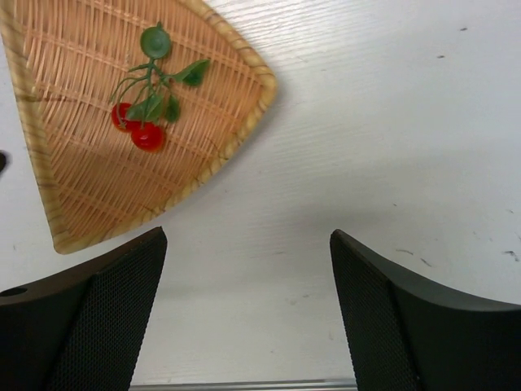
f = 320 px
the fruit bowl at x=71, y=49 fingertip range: 0.239 meters.
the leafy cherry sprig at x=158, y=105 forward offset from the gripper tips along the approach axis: 0.143 meters.
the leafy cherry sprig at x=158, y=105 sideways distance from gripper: Left: 0.079 meters.
